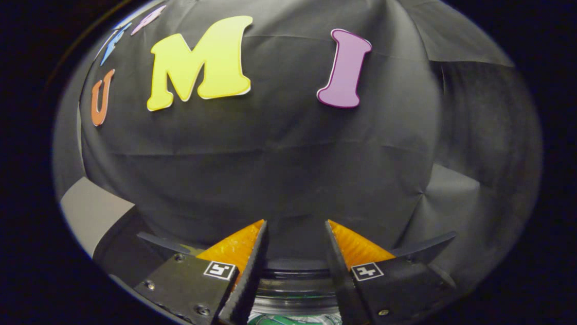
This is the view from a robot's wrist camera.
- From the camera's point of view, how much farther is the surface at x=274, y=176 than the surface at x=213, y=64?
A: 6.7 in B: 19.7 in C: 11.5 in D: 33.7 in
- A: 6.7 in
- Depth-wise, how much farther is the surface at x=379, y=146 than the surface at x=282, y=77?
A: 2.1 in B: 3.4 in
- B: 3.4 in
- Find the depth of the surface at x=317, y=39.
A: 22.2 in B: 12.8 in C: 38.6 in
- B: 12.8 in
